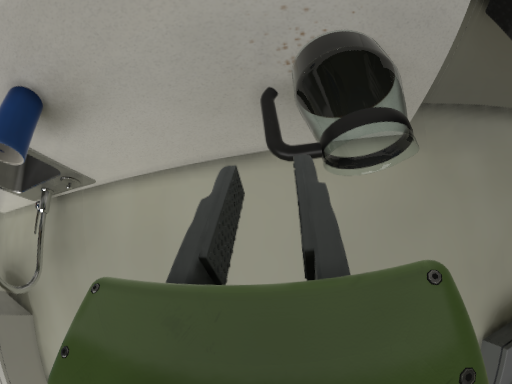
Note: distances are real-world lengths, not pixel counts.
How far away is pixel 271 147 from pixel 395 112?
124 mm

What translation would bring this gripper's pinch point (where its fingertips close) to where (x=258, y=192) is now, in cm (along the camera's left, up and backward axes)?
(0.3, -1.8, -28.4)

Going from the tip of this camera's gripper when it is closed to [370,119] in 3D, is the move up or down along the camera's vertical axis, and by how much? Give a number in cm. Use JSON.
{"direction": "up", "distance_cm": 4.2}

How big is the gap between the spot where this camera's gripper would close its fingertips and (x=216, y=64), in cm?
16.9

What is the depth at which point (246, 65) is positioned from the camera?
23.7 cm

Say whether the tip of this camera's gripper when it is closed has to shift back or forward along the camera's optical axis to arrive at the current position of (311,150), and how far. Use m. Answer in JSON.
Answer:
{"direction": "forward", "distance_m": 0.060}

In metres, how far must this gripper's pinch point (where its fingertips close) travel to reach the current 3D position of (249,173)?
0.302

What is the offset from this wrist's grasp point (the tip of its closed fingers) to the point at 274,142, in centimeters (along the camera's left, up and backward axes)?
(-1.0, 3.2, -7.0)

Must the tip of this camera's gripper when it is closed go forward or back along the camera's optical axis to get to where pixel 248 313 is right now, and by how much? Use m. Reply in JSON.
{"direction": "back", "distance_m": 0.103}

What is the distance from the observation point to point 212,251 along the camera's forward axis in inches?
3.20

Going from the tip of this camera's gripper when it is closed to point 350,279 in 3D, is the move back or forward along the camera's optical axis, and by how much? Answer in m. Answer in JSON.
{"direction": "back", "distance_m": 0.101}

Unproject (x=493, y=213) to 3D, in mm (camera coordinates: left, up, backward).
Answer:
(-539, -49, -290)

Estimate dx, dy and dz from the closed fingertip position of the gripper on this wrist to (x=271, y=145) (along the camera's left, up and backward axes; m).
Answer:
(-0.007, 0.029, -0.071)

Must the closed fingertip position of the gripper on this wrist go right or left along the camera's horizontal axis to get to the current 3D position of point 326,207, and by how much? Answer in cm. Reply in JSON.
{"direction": "right", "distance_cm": 1.9}

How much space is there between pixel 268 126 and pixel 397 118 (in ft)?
0.418

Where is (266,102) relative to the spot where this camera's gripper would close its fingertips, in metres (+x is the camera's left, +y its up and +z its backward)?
(-0.003, 0.082, -0.087)

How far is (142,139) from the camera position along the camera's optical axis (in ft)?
1.196

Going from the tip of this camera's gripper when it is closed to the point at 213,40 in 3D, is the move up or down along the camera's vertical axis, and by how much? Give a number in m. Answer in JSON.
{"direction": "up", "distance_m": 0.146}

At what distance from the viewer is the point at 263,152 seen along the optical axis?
452 mm
